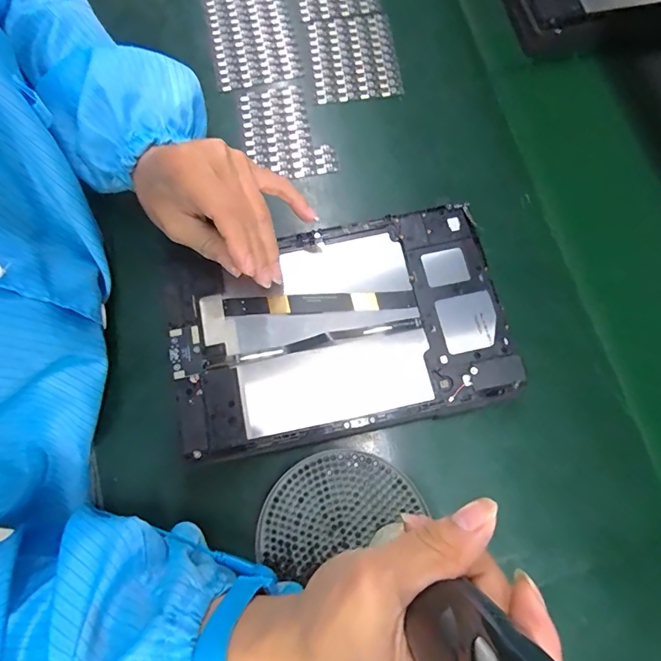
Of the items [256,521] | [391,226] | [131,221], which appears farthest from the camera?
[131,221]

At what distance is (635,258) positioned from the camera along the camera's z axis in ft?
1.140

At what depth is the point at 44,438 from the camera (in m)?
0.304

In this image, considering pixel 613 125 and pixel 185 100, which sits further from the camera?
pixel 613 125

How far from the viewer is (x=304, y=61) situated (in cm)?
40.8

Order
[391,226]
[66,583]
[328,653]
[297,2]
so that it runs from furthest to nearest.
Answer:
1. [297,2]
2. [391,226]
3. [66,583]
4. [328,653]

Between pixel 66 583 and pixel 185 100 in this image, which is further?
pixel 185 100

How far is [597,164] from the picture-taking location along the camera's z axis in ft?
1.224

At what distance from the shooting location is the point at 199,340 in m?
0.310

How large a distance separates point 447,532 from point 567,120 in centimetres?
38.9

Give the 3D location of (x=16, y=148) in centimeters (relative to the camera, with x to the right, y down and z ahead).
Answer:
(-19.4, -11.2, 26.4)

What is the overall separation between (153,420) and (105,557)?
0.335ft

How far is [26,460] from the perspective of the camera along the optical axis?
0.948ft

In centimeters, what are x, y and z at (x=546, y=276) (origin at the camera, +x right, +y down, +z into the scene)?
(17.7, -4.4, 35.1)

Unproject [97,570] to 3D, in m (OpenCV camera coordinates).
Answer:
(-0.130, 0.133, 0.238)

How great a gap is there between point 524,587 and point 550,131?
0.379 meters

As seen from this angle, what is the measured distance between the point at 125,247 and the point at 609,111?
44.9 cm

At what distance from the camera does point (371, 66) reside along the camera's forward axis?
40.5 cm

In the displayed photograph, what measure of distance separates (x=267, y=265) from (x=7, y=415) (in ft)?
0.614

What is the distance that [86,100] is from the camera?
0.290 meters

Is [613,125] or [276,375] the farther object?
[276,375]

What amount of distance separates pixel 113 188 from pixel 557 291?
0.365m

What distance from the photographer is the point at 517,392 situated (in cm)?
29.8
